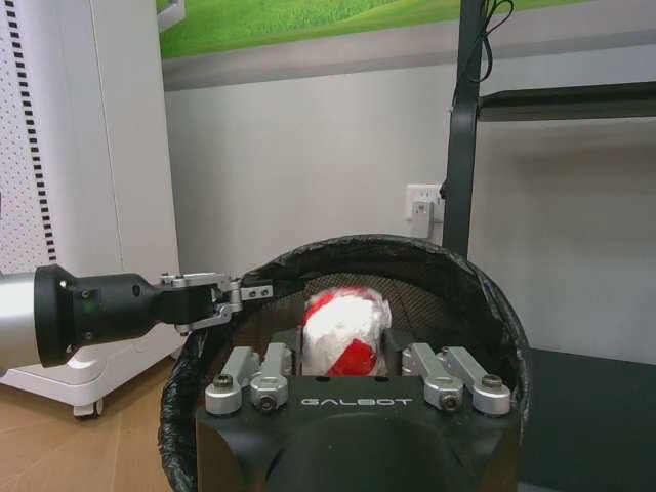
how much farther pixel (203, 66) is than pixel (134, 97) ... 0.30 m
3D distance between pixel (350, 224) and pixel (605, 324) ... 0.60 m
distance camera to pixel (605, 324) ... 0.84 m
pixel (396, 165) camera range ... 0.94 m
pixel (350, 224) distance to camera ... 1.02 m
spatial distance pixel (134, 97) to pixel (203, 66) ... 0.36 m
